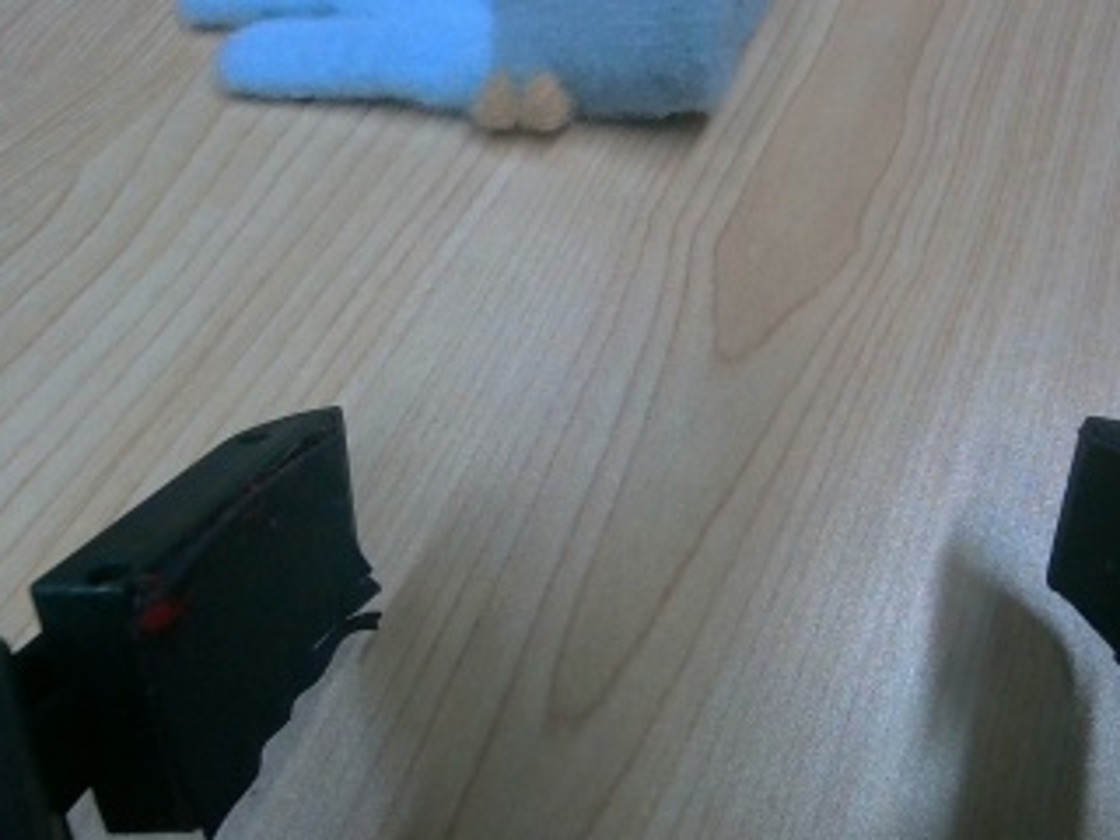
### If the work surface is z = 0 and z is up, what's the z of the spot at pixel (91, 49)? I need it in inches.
0.0 in

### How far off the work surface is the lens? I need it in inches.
4.0 in

